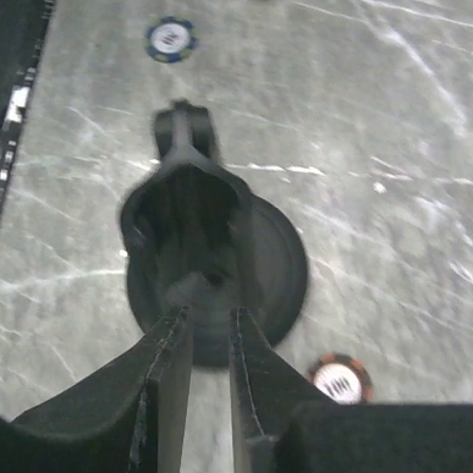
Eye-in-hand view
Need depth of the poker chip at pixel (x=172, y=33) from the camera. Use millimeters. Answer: 399 mm.
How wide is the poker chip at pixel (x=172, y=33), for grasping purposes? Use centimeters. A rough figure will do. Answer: 4 cm.
